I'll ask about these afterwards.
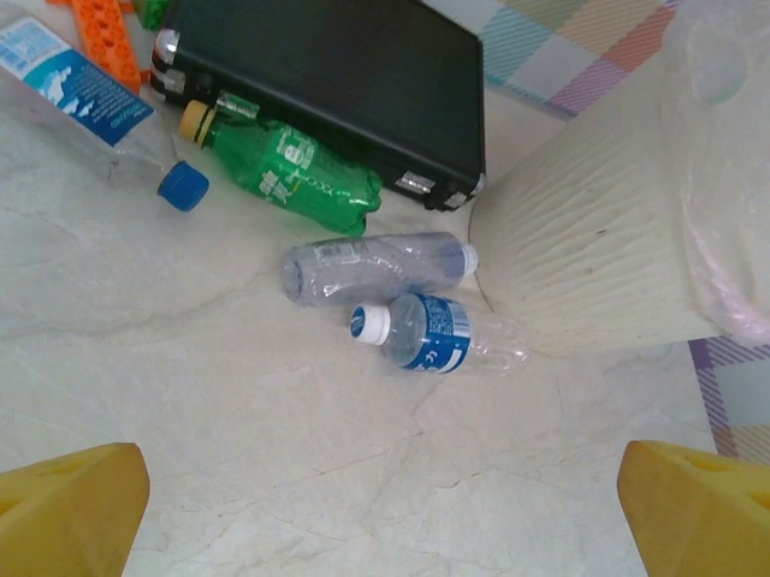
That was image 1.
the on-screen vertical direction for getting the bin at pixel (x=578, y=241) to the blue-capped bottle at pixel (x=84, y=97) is up
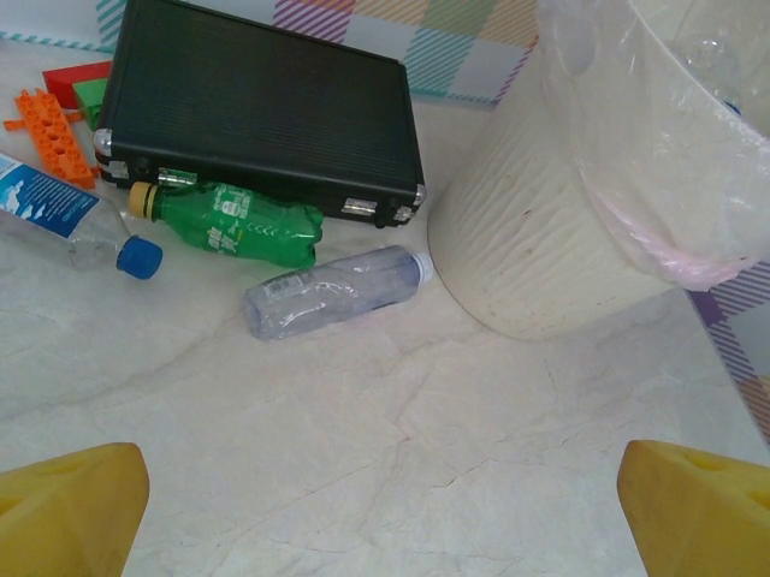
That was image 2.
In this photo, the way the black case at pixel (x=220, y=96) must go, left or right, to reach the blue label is left.
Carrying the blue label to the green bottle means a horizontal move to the right in the frame.
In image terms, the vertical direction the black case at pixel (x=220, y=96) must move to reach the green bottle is down.
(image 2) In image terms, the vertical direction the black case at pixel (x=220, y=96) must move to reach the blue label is down.
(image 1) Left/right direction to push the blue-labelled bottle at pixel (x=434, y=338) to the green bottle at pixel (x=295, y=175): left.
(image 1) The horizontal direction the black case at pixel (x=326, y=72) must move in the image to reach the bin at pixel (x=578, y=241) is right.
